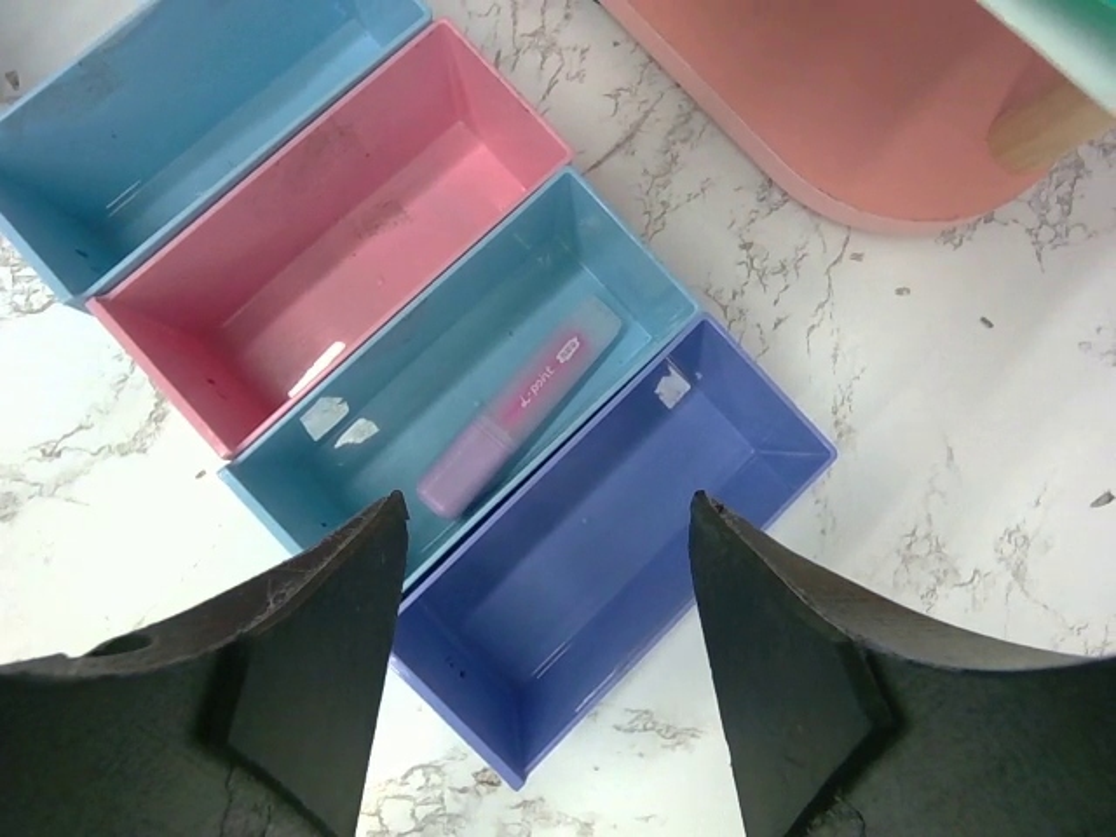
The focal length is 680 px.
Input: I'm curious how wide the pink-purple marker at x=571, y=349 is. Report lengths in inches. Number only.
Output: 0.8
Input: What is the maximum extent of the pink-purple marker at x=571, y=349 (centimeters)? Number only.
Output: 11.6
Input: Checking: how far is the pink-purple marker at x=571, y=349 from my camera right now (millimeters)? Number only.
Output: 299
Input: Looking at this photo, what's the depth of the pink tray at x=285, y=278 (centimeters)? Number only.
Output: 30.8
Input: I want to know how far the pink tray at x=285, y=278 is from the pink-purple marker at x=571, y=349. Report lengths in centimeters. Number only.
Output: 13.4
